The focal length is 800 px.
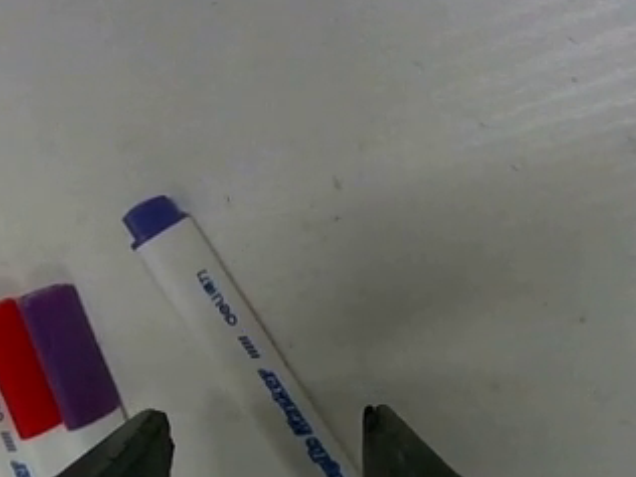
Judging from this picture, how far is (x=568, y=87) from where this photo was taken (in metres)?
0.135

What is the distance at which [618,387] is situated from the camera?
144 millimetres

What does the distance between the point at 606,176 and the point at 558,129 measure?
0.011 metres

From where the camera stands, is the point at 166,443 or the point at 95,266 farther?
the point at 95,266

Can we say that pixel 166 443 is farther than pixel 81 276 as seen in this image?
No

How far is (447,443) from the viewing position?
0.157 metres

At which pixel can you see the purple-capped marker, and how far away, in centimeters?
(244, 349), 16.4 centimeters

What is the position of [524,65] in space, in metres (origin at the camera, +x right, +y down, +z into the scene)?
(0.034, -0.028, 0.136)

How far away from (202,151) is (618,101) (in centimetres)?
7.5

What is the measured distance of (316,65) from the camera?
0.477ft

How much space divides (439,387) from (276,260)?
0.132 ft

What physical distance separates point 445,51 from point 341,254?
41 millimetres

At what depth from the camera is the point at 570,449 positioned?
0.150 metres

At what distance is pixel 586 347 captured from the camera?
0.473 feet

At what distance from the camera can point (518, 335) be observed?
0.483 feet

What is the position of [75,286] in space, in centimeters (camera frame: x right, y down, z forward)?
(-5.3, 1.1, 17.2)

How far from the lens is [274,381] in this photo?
0.164 metres

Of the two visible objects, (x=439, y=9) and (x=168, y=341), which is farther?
(x=168, y=341)
